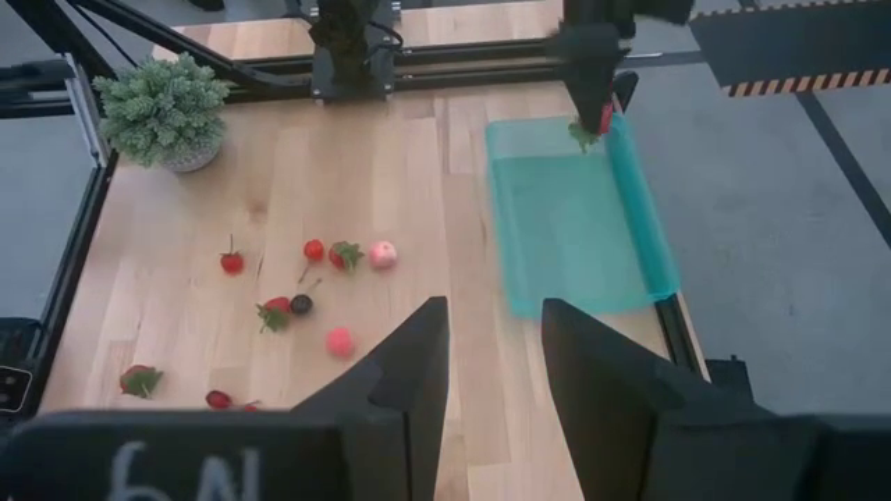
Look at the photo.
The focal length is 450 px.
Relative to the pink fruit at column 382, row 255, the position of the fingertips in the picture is lower.
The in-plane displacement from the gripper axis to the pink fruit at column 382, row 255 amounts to 9 centimeters to the left and 14 centimeters down.
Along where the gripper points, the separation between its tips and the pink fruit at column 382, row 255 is 42 centimeters.
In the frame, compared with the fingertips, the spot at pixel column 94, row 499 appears lower.
